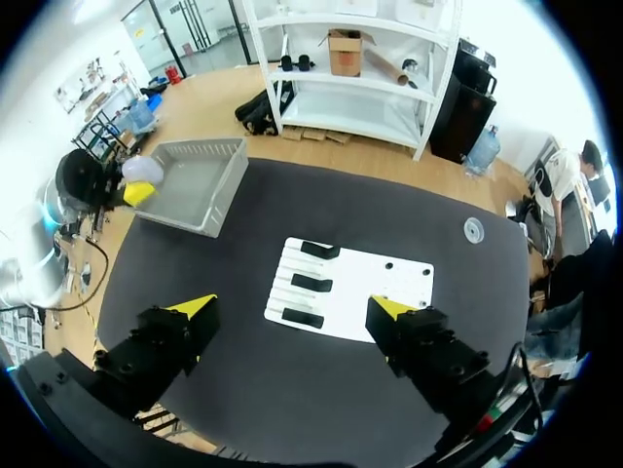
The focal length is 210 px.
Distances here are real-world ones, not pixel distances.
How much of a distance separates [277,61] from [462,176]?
3026 mm

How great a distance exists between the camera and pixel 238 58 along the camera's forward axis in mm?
2588

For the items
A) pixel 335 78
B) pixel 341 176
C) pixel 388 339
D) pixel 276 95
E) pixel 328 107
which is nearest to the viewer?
pixel 388 339

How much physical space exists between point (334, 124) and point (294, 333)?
1.475 m

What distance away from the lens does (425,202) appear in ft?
1.319

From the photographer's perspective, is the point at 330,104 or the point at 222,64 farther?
the point at 222,64

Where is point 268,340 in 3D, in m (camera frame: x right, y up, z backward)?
(-0.055, -0.200, -0.322)

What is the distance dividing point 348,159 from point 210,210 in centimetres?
127.8

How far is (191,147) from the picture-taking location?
498 millimetres

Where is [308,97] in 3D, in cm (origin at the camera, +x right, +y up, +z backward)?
(8.0, 117.4, -160.4)

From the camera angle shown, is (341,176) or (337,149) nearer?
(341,176)

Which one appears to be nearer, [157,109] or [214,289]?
[214,289]

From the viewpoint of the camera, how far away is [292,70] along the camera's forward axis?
1.085 m

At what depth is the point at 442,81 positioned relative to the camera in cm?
73.3

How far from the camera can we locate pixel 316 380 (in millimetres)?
282

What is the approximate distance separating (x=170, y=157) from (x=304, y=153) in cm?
110.7

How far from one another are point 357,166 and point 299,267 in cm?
121.9

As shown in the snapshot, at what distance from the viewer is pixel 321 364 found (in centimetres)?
29.6

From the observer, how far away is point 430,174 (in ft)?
4.260

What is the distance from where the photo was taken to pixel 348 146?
148.6cm

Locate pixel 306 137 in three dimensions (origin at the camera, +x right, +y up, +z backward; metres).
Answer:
(0.056, 0.727, -1.565)

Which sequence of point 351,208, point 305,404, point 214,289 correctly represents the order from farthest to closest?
1. point 351,208
2. point 214,289
3. point 305,404

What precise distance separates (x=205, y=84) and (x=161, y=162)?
313.8 centimetres
